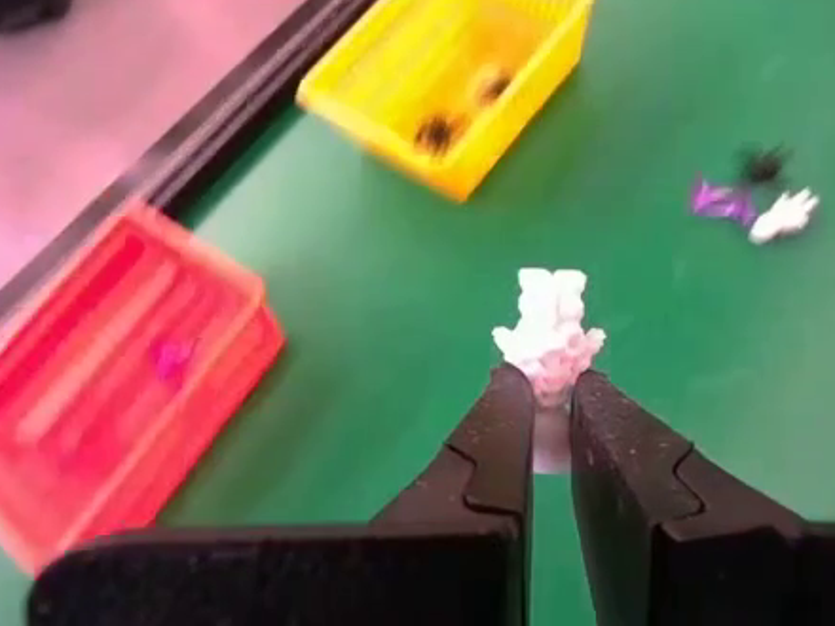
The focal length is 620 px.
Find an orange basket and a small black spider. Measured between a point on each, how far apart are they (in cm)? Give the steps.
Orange basket: at (65, 444), depth ≈ 34.0 cm
Small black spider: at (761, 162), depth ≈ 34.4 cm
Offset across the image ≈ 42.1 cm
Depth offset = 34.4 - 34.0 = 0.4 cm
Straight-line distance = √(offset across the image² + depth offset²) = √(42.1² + 0.4²) = 42.1 cm
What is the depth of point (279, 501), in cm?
31.1
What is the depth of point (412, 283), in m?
0.350
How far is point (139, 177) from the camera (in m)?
1.597
